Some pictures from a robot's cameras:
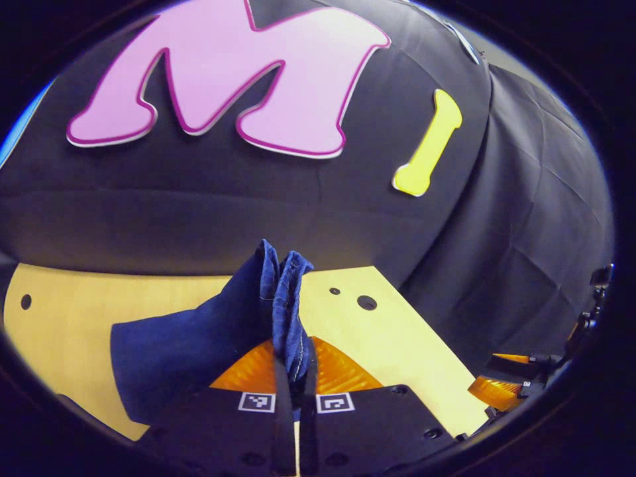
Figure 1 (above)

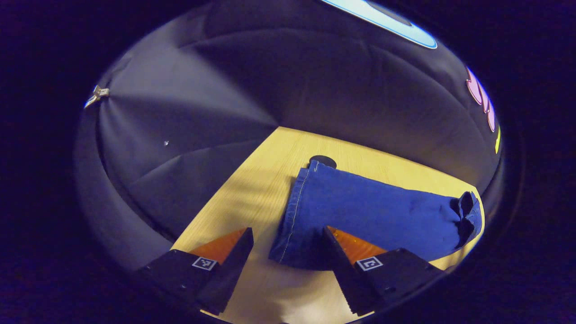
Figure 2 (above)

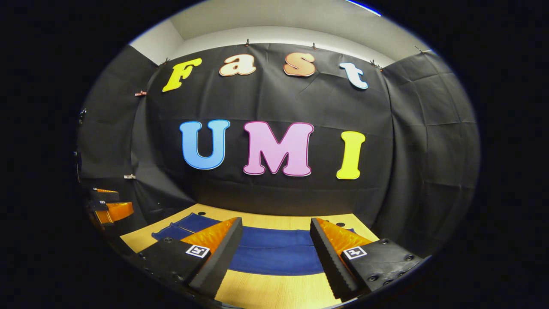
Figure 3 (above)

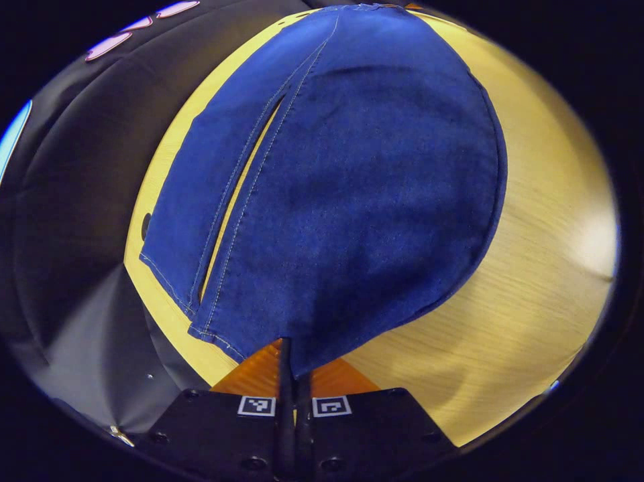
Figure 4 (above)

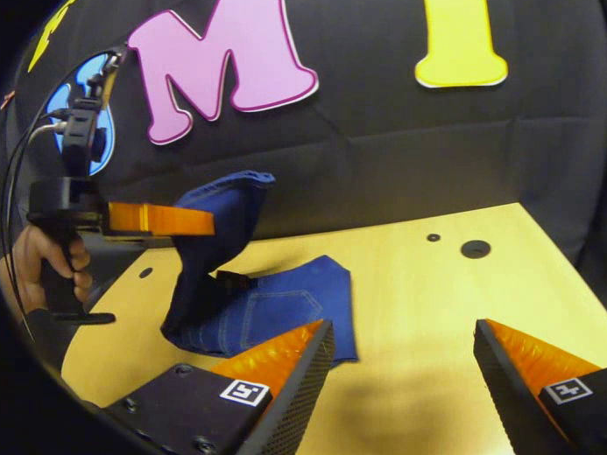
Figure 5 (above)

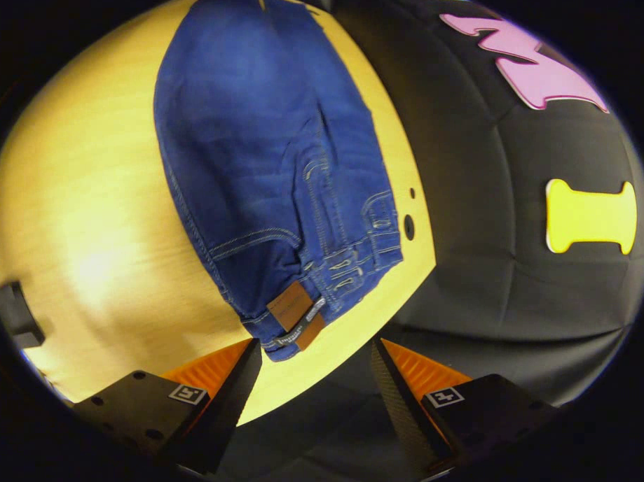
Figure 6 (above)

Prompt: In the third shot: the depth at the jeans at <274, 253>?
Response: 16.3 inches

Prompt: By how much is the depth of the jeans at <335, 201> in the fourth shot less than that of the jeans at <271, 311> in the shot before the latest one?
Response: 10.4 inches

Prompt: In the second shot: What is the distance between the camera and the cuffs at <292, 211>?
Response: 7.3 inches

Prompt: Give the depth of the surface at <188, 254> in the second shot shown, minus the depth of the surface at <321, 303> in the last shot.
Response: -5.0 inches

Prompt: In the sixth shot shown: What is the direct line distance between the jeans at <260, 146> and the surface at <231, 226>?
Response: 3.6 inches

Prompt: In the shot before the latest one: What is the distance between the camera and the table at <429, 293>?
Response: 14.1 inches

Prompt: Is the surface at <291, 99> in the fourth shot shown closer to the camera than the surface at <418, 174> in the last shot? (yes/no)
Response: yes

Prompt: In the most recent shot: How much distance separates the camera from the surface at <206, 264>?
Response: 5.5 inches

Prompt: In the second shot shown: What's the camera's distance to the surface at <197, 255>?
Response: 2.6 inches

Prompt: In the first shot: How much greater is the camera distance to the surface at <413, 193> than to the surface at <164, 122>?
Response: 11.3 inches

